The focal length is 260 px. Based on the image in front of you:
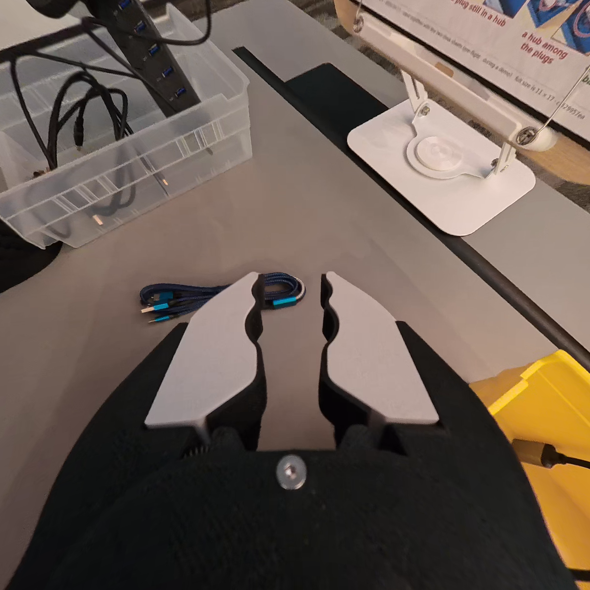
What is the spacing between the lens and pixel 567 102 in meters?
0.175

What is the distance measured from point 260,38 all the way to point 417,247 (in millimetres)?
510

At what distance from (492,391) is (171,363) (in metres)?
0.212

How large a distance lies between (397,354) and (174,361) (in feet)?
0.224

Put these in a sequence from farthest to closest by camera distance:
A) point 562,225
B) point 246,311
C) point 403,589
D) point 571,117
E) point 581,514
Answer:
point 562,225, point 581,514, point 571,117, point 246,311, point 403,589

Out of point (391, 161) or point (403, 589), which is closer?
point (403, 589)

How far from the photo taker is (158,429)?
62 mm

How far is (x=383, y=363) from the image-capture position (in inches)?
3.08

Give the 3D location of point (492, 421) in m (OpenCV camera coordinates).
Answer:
(0.048, 0.031, 0.063)

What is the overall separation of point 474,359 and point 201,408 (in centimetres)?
29.3

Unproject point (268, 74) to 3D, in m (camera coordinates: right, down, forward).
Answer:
(-0.047, -0.384, 0.446)

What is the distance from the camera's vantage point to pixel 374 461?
0.171 feet

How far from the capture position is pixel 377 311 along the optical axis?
10.0 centimetres

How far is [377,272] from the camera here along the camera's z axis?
307mm

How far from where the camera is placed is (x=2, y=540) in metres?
0.227

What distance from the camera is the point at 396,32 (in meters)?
0.233

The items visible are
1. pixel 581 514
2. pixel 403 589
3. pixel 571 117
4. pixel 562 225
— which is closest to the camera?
pixel 403 589

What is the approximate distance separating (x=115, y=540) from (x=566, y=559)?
0.339 metres

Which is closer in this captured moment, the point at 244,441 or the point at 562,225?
the point at 244,441

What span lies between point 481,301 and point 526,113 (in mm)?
177

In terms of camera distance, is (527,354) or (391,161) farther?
(391,161)

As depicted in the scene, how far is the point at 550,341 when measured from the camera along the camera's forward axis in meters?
0.272

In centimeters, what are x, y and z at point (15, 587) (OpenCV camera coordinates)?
(-4.4, 4.6, 4.2)
